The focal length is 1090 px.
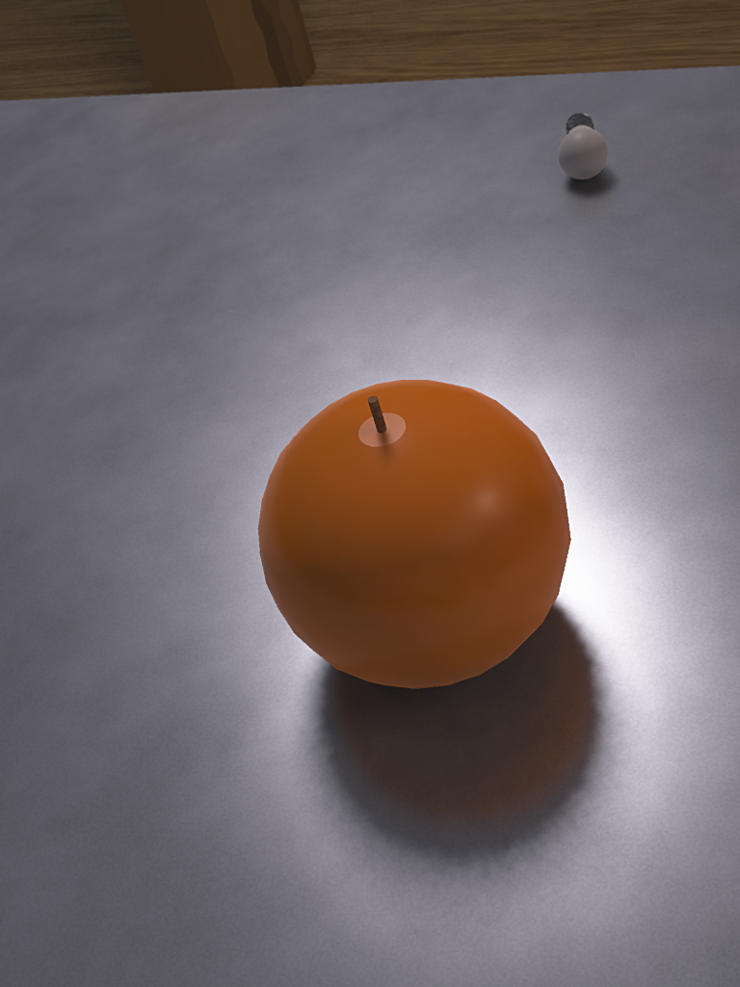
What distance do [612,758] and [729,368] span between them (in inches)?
6.03

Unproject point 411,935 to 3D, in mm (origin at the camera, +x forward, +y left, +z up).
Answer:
(261, -10, -106)

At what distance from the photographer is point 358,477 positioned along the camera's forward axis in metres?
0.264

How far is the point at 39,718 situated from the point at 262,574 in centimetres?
8.1

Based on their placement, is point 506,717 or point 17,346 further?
point 17,346

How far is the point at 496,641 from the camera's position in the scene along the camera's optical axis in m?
0.272

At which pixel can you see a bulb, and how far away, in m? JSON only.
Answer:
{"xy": [582, 148], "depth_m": 0.454}

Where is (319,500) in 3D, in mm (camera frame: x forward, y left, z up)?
(266, 12, -2)

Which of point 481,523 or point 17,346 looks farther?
point 17,346

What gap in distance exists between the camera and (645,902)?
9.99 inches

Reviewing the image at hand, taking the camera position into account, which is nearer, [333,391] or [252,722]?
[252,722]

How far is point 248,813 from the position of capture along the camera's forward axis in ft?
0.966

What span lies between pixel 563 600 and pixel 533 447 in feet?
0.199

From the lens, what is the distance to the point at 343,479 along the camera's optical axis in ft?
0.869

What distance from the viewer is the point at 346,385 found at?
0.411 meters

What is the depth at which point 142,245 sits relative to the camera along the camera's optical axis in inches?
20.44

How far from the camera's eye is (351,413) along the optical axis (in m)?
0.280

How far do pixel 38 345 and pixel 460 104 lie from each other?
0.238 meters
